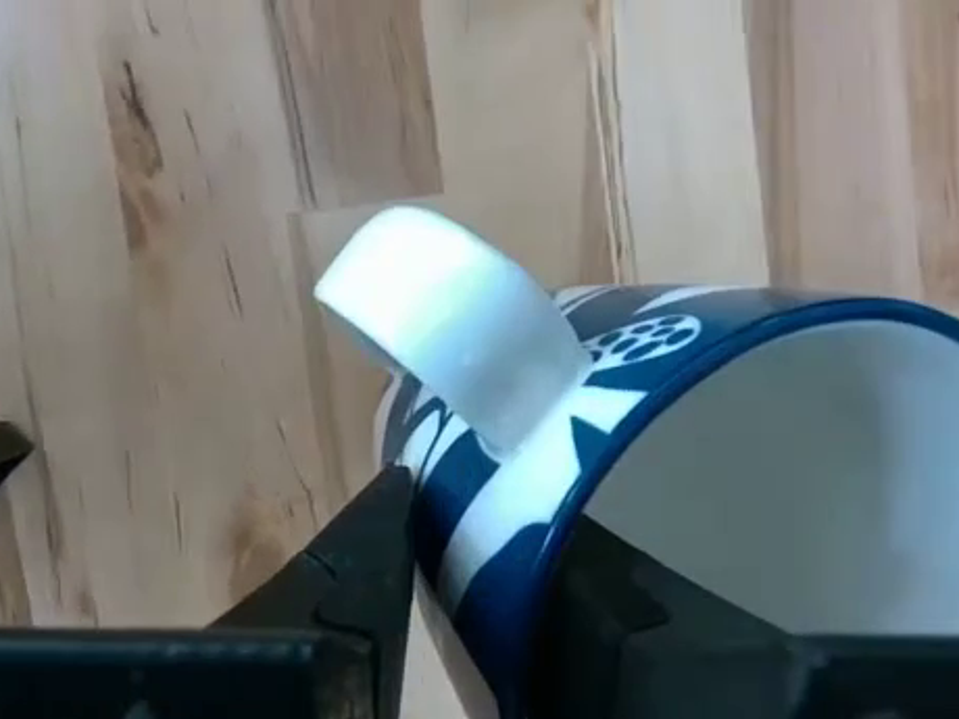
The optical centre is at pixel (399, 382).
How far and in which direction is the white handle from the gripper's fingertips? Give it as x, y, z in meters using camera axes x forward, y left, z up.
(-0.024, 0.004, 0.028)
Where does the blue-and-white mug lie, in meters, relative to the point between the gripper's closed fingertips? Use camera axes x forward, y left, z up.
(0.013, -0.058, 0.001)
